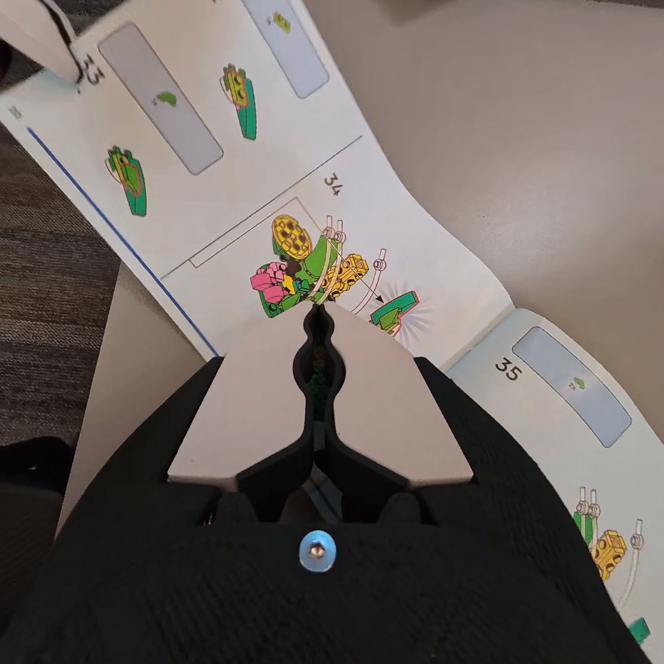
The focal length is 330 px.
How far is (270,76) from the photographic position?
0.470 ft

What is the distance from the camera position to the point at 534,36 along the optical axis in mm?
189

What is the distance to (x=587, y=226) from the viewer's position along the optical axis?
0.168 metres

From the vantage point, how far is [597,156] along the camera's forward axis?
0.177m

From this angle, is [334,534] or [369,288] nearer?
[334,534]

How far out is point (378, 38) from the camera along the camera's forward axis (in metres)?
0.181

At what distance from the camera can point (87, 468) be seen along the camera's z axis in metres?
0.129

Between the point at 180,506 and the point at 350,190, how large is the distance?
0.148 m

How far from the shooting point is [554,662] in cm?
4.1

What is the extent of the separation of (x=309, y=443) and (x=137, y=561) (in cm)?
3.6

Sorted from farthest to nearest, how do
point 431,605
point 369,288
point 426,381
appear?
1. point 369,288
2. point 426,381
3. point 431,605

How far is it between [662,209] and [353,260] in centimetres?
16.4

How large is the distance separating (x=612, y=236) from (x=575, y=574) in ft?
0.580

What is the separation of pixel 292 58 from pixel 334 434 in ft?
0.540

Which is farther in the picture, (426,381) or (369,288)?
(369,288)

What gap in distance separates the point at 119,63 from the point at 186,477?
6.24 inches

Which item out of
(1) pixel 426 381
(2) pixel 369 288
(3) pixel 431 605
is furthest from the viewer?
(2) pixel 369 288

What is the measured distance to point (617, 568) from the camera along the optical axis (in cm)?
13.8

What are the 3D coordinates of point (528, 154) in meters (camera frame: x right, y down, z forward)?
(0.103, -0.093, 0.174)

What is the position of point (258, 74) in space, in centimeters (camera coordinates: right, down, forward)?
(-3.3, -11.5, 14.2)

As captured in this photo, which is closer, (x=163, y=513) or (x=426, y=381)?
(x=163, y=513)

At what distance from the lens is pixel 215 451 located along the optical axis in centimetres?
6.9

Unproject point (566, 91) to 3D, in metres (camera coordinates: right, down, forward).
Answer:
(0.130, -0.134, 0.183)
